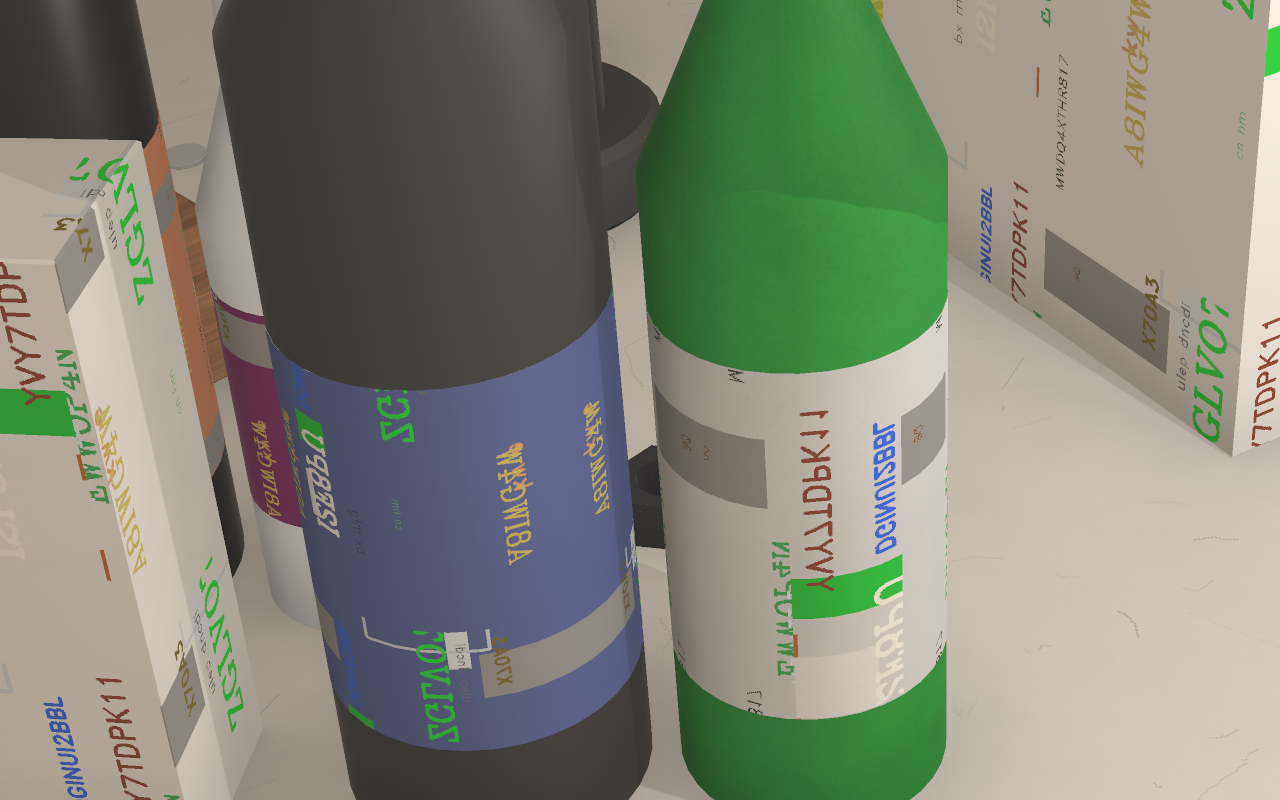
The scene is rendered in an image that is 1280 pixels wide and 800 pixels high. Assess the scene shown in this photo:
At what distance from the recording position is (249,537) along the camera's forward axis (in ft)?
2.597

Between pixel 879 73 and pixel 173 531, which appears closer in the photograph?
pixel 879 73

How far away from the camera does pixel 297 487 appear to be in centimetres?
62.6

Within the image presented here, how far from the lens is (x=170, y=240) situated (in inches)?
27.95

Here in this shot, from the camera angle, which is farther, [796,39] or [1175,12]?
[1175,12]

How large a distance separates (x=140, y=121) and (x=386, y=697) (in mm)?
179

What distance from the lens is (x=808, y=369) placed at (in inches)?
22.79

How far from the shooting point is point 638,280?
90.8 centimetres

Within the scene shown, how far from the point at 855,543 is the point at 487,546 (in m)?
0.092

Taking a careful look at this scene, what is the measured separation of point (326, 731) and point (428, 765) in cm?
7.3

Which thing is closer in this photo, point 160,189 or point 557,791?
point 557,791

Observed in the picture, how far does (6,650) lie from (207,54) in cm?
51.6

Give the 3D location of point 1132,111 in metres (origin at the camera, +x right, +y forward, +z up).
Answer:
(0.157, 0.775, 0.092)

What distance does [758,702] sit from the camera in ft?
2.106

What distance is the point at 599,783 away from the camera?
663 millimetres

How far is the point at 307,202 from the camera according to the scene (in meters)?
0.553

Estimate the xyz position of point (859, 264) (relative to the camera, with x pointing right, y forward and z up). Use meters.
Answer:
(0.051, 0.565, 0.032)

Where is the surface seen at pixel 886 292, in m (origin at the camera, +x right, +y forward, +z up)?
(0.058, 0.574, 0.025)

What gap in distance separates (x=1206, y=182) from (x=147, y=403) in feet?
1.110

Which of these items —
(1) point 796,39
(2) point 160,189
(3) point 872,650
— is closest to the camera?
(1) point 796,39

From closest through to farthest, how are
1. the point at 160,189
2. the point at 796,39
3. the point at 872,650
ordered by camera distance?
the point at 796,39, the point at 872,650, the point at 160,189

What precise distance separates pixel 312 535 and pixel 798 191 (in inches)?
6.40

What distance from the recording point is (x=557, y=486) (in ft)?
1.981
